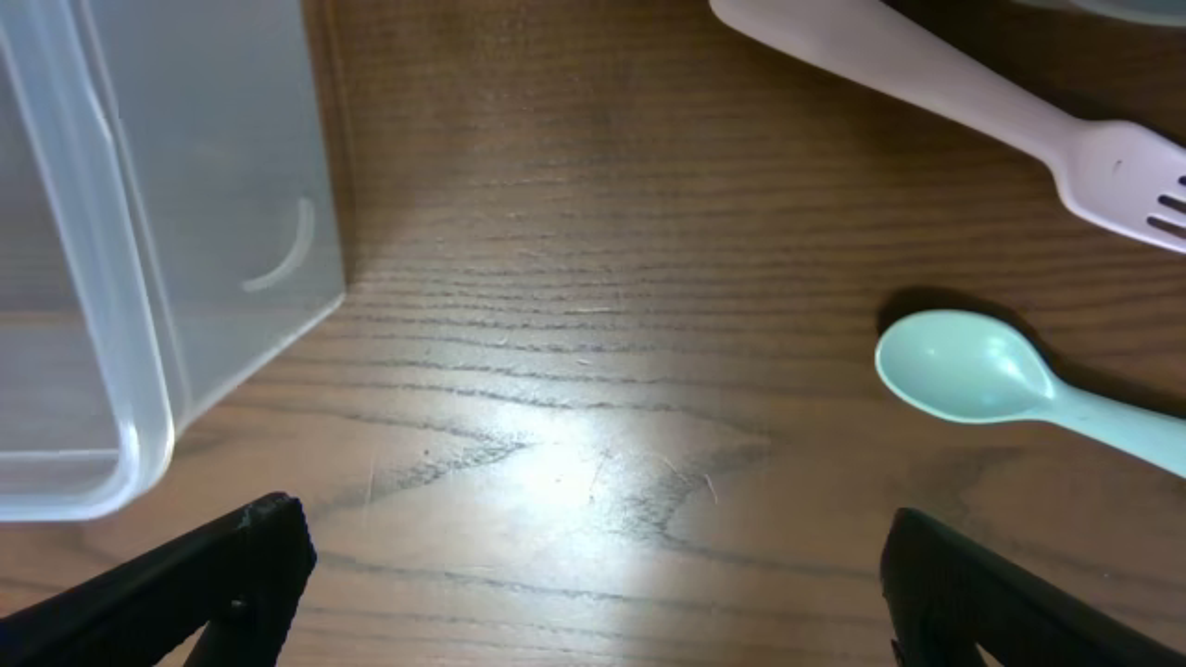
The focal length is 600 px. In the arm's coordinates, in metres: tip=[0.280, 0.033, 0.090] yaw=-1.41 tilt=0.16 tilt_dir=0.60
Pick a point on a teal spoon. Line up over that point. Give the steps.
Teal spoon: pixel (960, 367)
Going straight down, the gripper lands at: (610, 347)
Error right in the picture: about 0.104 m
Error up in the picture: about 0.000 m
Picture right, in the arm's axes = (cos(yaw), sin(yaw)) = (cos(-1.41), sin(-1.41)) = (0.160, -0.987)
Picture up, in the arm's axes = (-sin(yaw), cos(yaw)) = (0.987, 0.160)
Move = error right * picture right + error up * picture up = 0.104 * (0.160, -0.987) + 0.000 * (0.987, 0.160) = (0.017, -0.103) m
Goal = tip + move = (0.280, 0.033) + (0.017, -0.103) = (0.297, -0.070) m
Distance to move = sqrt(0.017^2 + (-0.103)^2) = 0.104 m
Lined up already (within 0.02 m)? 0.104 >= 0.02, so no
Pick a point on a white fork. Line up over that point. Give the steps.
White fork: pixel (1118, 167)
Going straight down, the gripper lands at: (610, 347)
Error right in the picture: about 0.135 m
Error up in the picture: about 0.058 m
Picture right, in the arm's axes = (cos(yaw), sin(yaw)) = (cos(-1.41), sin(-1.41)) = (0.160, -0.987)
Picture up, in the arm's axes = (-sin(yaw), cos(yaw)) = (0.987, 0.160)
Move = error right * picture right + error up * picture up = 0.135 * (0.160, -0.987) + 0.058 * (0.987, 0.160) = (0.079, -0.124) m
Goal = tip + move = (0.280, 0.033) + (0.079, -0.124) = (0.359, -0.091) m
Distance to move = sqrt(0.079^2 + (-0.124)^2) = 0.147 m
Lined up already (within 0.02 m)? 0.147 >= 0.02, so no
